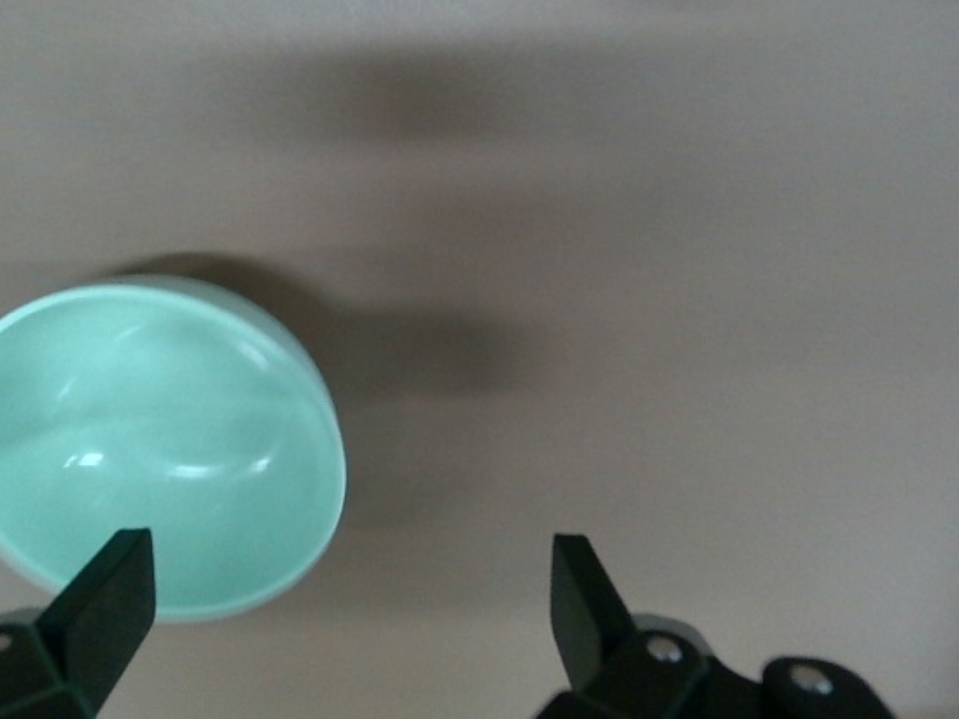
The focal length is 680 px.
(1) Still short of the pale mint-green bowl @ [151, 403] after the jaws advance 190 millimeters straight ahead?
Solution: No
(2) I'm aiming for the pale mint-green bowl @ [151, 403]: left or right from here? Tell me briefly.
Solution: Relative to the end effector, the pale mint-green bowl @ [151, 403] falls on the left.
